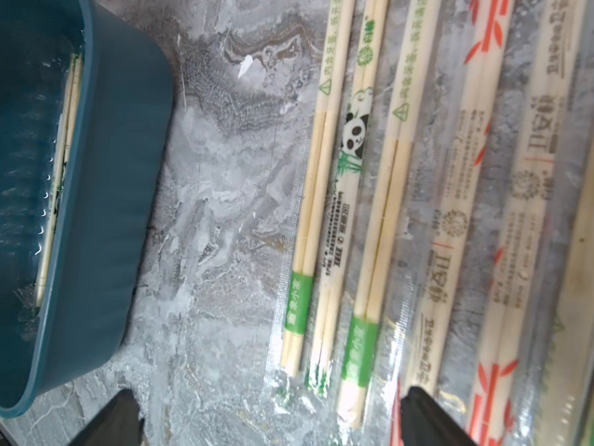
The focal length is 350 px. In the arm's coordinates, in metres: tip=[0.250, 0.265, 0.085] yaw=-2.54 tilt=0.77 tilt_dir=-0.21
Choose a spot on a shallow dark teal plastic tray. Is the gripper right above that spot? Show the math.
Shallow dark teal plastic tray: at (28, 36)
Spot straight below the gripper: (362, 346)
Error right in the image ~ -0.238 m
Error up in the image ~ 0.182 m
Image right, in the arm's axes = (cos(yaw), sin(yaw)) = (cos(-2.54), sin(-2.54)) = (-0.824, -0.566)
Image up, in the arm's axes = (-sin(yaw), cos(yaw)) = (0.566, -0.824)
Move = error right * image right + error up * image up = -0.238 * (-0.824, -0.566) + 0.182 * (0.566, -0.824) = (0.299, -0.015) m
Goal = tip + move = (0.250, 0.265) + (0.299, -0.015) = (0.549, 0.250) m
Distance to move = sqrt(0.299**2 + (-0.015)**2) = 0.299 m
Lined up (within 0.02 m)? 0.299 >= 0.02, so no
